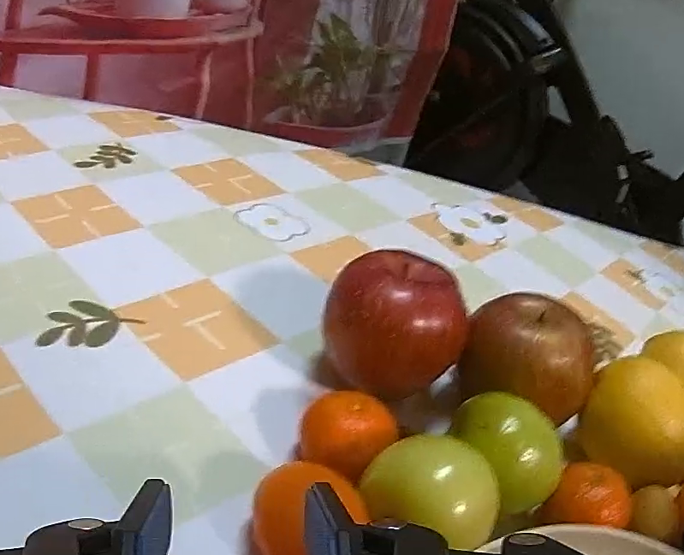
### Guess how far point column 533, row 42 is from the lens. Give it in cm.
Approximately 127.2 centimetres.

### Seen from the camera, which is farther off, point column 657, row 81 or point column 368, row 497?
Point column 657, row 81.

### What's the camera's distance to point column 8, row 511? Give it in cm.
Approximately 18.1 centimetres.

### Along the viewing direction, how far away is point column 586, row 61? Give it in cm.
Approximately 146.7 centimetres.

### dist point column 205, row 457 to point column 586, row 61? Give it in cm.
Approximately 153.8 centimetres.

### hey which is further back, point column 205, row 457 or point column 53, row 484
Point column 205, row 457.

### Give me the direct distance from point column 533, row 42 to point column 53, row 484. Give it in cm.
Approximately 132.8 centimetres.

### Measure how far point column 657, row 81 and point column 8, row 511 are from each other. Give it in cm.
Approximately 156.4 centimetres.

